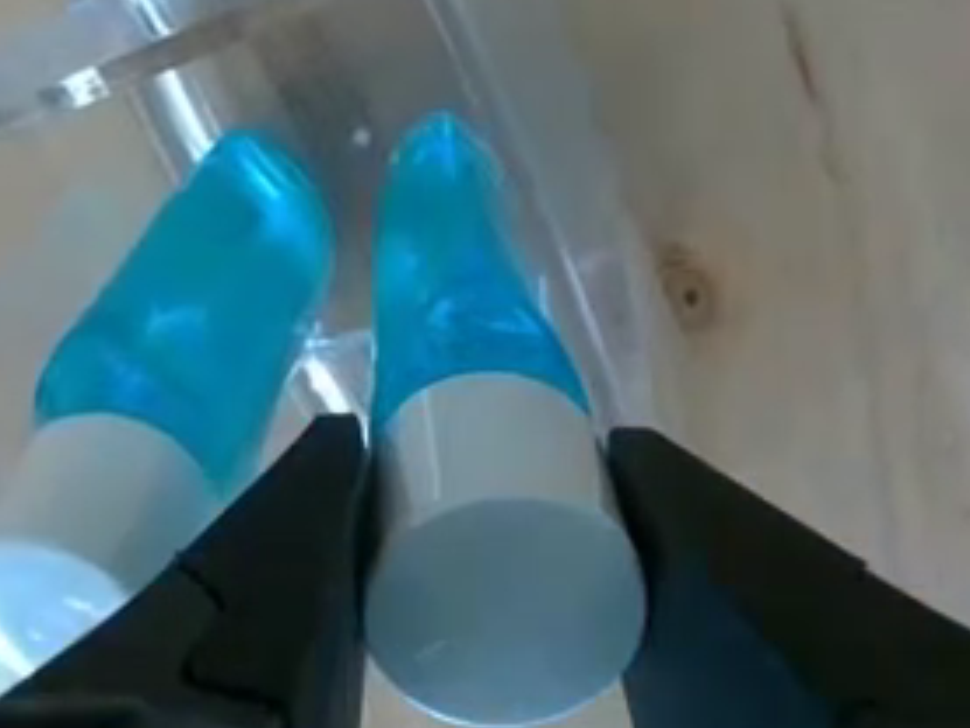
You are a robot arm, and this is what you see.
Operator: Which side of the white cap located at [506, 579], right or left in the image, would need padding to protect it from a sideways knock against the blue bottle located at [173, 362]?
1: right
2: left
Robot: 2: left
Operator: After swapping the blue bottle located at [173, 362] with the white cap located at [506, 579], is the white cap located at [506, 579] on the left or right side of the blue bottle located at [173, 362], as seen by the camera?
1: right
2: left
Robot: 2: left
